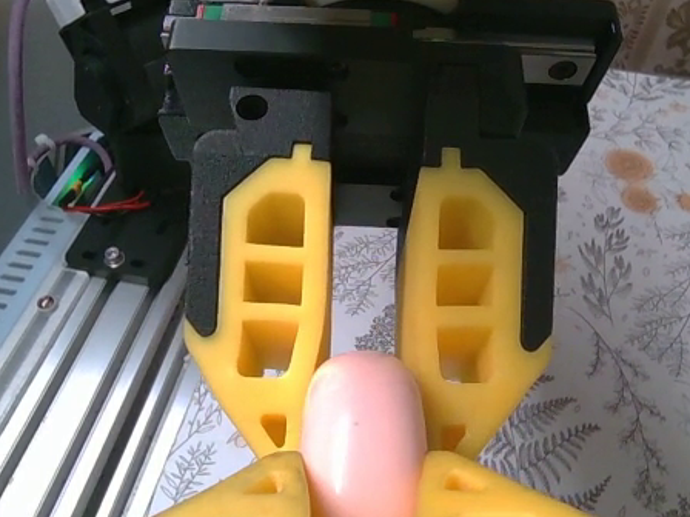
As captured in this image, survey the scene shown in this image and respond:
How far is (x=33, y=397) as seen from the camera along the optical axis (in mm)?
347

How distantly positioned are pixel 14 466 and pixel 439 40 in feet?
1.057

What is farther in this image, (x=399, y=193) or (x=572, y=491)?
(x=572, y=491)

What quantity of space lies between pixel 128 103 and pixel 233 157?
29.1cm

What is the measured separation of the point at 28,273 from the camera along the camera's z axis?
40.3 centimetres

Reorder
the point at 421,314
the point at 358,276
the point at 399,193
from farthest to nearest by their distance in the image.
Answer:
the point at 358,276 > the point at 399,193 > the point at 421,314

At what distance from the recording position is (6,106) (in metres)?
0.518

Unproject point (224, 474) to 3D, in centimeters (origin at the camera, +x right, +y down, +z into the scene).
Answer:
(-6.4, 11.5, 31.9)

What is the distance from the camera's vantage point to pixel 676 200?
0.462m

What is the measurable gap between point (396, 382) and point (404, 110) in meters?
0.062

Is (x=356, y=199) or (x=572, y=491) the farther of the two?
(x=572, y=491)

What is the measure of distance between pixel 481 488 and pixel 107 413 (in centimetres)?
31.1

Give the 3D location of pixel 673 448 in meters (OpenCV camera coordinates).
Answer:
(0.185, 0.107, 0.332)

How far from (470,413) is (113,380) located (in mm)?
307

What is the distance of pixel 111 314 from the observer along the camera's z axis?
0.386 metres

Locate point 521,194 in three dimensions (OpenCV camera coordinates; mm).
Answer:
(32, -12, 110)

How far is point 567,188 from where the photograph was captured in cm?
46.8

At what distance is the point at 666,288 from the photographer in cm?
40.5

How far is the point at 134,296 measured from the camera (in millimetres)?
395

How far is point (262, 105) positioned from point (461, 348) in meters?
0.060

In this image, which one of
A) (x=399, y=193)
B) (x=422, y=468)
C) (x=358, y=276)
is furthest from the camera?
(x=358, y=276)

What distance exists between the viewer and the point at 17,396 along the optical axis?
0.347 m

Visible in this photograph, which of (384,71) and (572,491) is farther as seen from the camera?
(572,491)
